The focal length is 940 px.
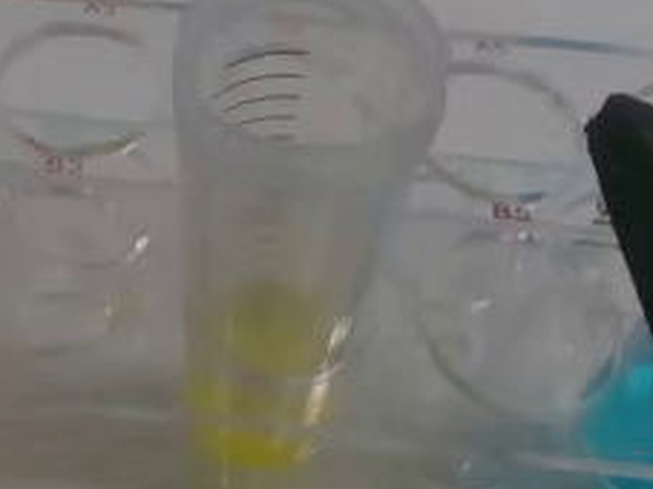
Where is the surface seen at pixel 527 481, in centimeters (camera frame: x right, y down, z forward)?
(4.0, 4.9, 20.9)

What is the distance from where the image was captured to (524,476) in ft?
0.686

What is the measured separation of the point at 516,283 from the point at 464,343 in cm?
1.9

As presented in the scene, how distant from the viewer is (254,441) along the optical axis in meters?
0.195

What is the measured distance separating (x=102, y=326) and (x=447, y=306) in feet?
0.244

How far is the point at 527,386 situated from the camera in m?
0.210

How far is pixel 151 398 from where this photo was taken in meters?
0.199

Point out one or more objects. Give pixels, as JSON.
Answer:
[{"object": "clear rack", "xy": [84, 87]}, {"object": "yellow test tube", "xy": [294, 202]}]

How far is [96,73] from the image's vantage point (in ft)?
0.831

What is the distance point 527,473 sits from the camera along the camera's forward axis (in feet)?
0.687

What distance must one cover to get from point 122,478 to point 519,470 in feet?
0.271

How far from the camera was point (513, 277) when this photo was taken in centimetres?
21.7

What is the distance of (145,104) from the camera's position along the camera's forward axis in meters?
0.251

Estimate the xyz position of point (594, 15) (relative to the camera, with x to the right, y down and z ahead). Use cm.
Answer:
(7.9, -6.9, 29.3)

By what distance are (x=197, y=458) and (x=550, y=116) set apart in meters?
0.138
